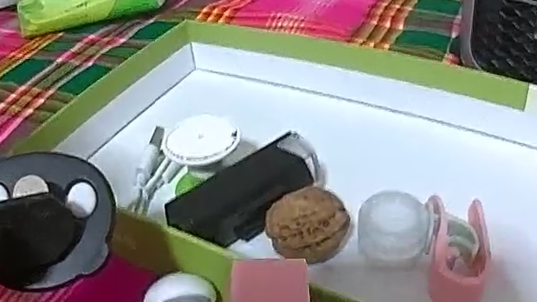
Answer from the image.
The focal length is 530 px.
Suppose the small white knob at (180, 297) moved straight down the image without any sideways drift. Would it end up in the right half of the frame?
no

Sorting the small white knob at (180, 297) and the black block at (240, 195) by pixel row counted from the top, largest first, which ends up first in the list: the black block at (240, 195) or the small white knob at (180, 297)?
the small white knob

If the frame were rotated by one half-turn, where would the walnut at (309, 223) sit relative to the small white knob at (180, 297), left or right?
left

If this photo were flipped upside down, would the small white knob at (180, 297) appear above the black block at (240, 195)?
yes

